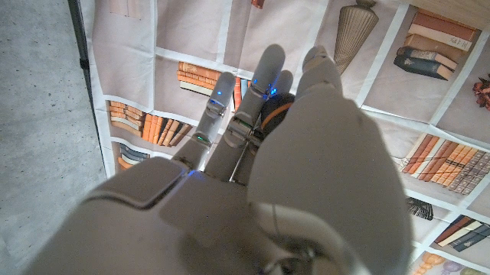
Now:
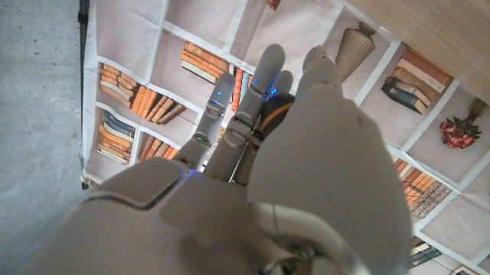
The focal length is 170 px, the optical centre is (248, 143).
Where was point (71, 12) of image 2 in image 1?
[75, 59]
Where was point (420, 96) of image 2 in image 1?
[443, 60]
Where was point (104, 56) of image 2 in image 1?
[109, 93]
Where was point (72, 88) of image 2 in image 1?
[89, 127]
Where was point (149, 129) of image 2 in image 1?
[162, 153]
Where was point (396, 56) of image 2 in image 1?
[405, 22]
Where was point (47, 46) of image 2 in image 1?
[60, 96]
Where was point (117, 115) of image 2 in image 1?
[131, 146]
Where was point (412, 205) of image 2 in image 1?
[452, 181]
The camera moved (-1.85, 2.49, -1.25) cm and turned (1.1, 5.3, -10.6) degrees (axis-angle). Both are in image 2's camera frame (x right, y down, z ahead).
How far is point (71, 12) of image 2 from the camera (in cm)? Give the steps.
Same point in image 1: (75, 59)
Lens distortion: small, but non-square pixels can throw off triangulation
Depth by eye ≈ 54.1 cm
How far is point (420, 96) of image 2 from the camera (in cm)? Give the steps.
Same point in image 1: (443, 60)
Lens distortion: small, but non-square pixels can throw off triangulation
Depth by eye ≈ 40.0 cm
